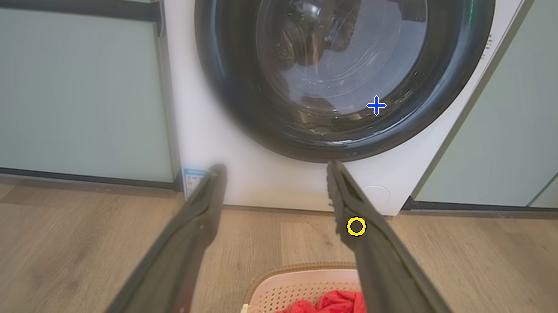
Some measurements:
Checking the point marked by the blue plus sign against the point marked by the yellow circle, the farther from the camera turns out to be the point marked by the blue plus sign.
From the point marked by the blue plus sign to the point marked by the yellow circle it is 466 millimetres.
